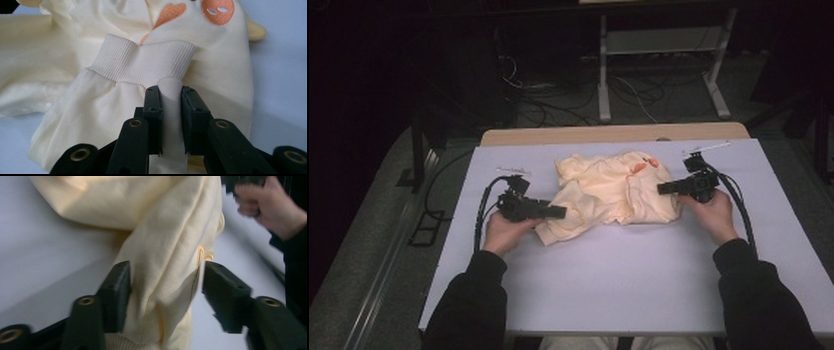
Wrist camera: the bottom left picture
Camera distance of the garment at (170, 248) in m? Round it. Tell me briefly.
Depth: 0.09 m.

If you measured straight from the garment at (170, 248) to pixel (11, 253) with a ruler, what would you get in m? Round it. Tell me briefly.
Approximately 0.12 m.

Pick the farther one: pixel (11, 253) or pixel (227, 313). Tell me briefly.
Pixel (11, 253) is the more distant one.

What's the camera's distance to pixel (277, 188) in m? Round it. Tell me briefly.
It's roughly 0.26 m from the lens.

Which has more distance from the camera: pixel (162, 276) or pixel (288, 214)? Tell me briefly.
The more distant is pixel (288, 214).

